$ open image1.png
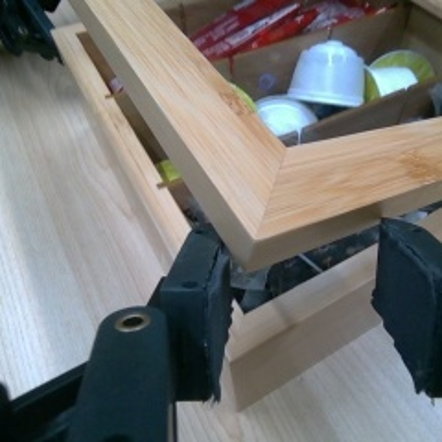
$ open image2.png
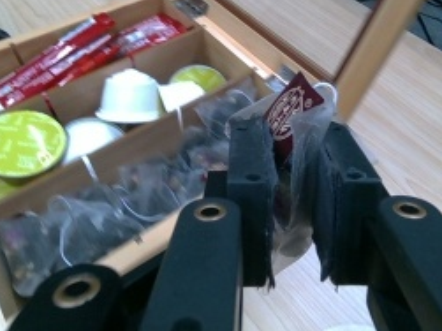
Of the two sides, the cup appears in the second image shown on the left.
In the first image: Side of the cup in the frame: right.
